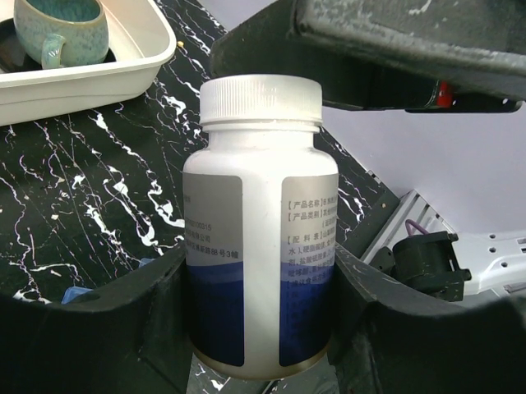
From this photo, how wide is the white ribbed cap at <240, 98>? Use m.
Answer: Around 0.012 meters
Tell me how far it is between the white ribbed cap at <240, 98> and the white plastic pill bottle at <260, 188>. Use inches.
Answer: Around 1.0 inches
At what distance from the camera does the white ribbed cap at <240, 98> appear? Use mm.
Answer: Around 85 millimeters
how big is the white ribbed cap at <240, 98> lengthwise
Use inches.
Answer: Around 1.4 inches
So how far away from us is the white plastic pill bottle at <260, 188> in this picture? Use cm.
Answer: Around 8.3 centimeters
